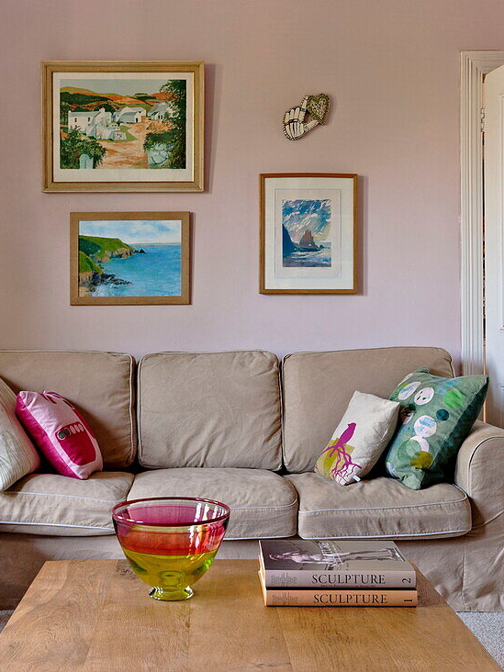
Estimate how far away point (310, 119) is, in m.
3.648
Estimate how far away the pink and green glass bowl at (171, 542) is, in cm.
177.5
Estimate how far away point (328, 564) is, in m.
1.814
